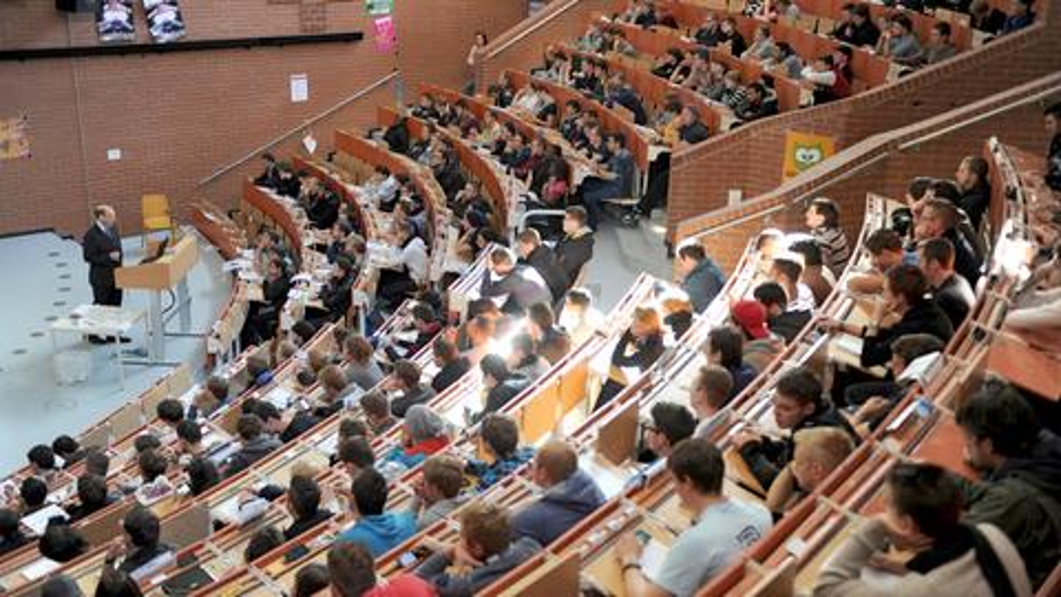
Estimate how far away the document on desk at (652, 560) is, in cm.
410.7
